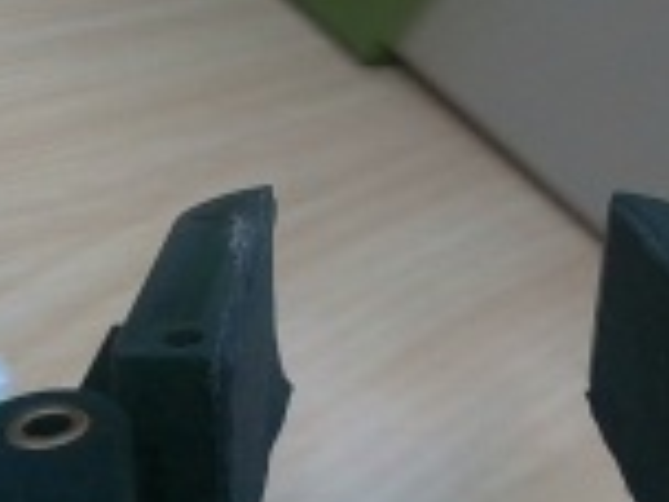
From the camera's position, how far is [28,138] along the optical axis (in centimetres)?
21.1

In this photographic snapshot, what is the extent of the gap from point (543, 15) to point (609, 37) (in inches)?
0.66

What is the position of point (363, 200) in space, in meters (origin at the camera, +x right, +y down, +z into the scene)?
(0.006, -0.011, 0.210)

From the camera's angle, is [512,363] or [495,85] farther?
[495,85]

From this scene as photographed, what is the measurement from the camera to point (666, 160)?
0.186m

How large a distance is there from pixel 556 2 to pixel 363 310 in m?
0.073

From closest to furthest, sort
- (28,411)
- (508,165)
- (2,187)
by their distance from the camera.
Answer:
(28,411) < (2,187) < (508,165)

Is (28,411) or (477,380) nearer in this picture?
(28,411)

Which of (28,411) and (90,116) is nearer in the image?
(28,411)

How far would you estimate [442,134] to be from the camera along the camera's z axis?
0.230 metres

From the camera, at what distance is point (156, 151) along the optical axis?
8.39 inches

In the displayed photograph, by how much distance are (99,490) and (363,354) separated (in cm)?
11.9

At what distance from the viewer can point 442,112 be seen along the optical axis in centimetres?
23.7

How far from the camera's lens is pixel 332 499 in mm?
158

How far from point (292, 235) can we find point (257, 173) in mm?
20

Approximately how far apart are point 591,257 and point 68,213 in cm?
11.1

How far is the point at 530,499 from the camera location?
0.163 metres

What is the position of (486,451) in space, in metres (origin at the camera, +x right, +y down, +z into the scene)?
(0.027, 0.035, 0.168)

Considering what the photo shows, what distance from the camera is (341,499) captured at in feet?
0.520

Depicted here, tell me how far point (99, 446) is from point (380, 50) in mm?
185

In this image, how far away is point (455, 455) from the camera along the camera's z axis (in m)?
0.167

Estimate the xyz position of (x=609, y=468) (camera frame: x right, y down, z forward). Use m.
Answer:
(0.049, 0.039, 0.169)

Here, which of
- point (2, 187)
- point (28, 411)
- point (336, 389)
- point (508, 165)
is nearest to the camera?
point (28, 411)
